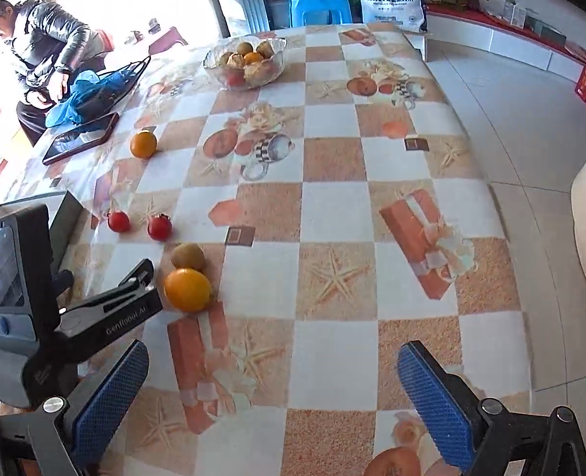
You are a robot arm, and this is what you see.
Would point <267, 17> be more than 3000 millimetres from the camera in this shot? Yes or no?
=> no
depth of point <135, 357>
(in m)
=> about 0.090 metres
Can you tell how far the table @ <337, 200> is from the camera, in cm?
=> about 25.7 centimetres
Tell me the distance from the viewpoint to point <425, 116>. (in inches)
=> about 11.9 inches
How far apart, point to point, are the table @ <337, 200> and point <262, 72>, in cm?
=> about 21.9 centimetres
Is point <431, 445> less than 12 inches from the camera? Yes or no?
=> yes
